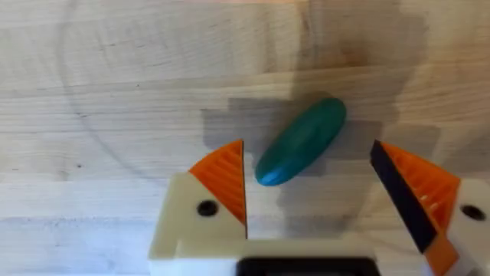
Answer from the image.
the teal vegetable at x=300, y=144 depth value ... 0.199 m.
the teal vegetable at x=300, y=144 estimated length ... 0.087 m.
width of the teal vegetable at x=300, y=144 in scene ... 0.031 m.
